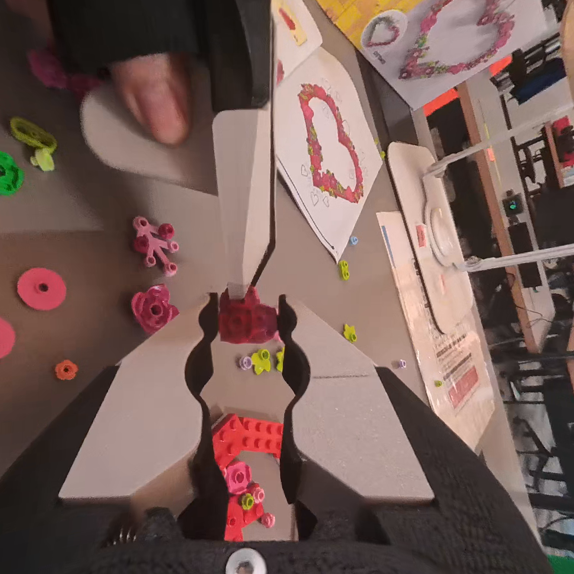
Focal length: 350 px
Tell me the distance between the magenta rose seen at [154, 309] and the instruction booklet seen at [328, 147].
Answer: approximately 8.6 in
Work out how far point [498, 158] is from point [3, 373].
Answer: approximately 74.9 in
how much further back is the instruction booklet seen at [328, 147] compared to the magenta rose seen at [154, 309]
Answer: approximately 6.2 in
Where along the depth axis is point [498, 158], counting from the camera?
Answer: approximately 65.3 in
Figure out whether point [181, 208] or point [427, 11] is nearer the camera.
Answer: point [181, 208]
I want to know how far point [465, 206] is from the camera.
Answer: approximately 64.4 in
